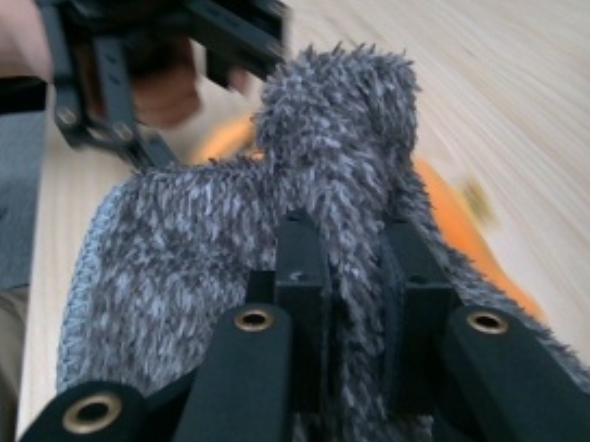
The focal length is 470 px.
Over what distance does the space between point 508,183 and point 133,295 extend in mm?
251

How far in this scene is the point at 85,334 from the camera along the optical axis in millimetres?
92

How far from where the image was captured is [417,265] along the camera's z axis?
7.7cm

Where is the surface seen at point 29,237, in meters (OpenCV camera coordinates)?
(-0.672, 0.041, 1.188)

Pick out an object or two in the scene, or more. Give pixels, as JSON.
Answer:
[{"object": "toy", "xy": [465, 222]}, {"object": "grey cloth", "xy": [270, 222]}]

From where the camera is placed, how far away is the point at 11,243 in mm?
1177

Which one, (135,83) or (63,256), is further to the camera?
(63,256)

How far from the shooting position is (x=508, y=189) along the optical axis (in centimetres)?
27.9

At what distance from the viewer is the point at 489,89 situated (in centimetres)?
35.1

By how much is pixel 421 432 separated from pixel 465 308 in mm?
23

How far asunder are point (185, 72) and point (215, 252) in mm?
174

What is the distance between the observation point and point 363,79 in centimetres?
11.7

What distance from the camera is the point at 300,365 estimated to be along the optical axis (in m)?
0.075

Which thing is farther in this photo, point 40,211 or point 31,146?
point 31,146

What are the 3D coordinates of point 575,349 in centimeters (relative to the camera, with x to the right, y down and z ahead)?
(12.4, 5.7, 20.9)

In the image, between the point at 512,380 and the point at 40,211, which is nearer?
the point at 512,380

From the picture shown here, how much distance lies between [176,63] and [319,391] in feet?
0.683

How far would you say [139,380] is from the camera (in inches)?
3.42
